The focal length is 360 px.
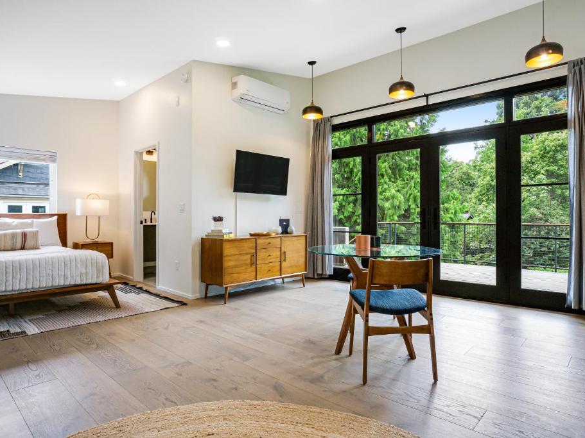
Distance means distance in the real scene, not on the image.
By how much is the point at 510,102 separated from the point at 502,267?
1831mm

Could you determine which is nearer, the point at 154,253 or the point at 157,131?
the point at 157,131

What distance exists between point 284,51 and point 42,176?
13.7 ft

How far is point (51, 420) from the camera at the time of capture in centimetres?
181

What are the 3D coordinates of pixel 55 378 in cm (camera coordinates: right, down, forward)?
(-146, 98, 227)

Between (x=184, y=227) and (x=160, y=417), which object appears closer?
(x=160, y=417)

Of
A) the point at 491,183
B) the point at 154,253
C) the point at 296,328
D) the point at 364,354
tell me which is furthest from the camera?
the point at 154,253

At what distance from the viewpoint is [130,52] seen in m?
4.25

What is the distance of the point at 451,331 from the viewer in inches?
121

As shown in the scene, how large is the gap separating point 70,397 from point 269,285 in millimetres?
3345

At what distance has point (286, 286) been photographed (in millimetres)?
5131

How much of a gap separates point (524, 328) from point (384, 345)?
1.37 metres

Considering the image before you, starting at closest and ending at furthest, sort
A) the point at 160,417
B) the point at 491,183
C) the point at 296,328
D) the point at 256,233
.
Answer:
the point at 160,417
the point at 296,328
the point at 491,183
the point at 256,233

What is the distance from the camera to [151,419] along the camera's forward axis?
1785 millimetres

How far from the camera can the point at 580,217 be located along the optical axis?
3.37 m

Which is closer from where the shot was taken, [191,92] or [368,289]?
[368,289]

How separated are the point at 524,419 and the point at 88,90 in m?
6.32

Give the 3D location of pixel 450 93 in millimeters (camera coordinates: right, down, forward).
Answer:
(1909, -1512, 4297)

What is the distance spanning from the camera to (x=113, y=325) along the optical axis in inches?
132

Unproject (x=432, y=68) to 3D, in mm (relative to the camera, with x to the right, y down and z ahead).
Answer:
(1745, -1871, 4440)

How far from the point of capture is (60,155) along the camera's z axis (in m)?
5.64

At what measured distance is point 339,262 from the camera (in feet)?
18.6

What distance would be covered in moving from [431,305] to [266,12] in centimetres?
305
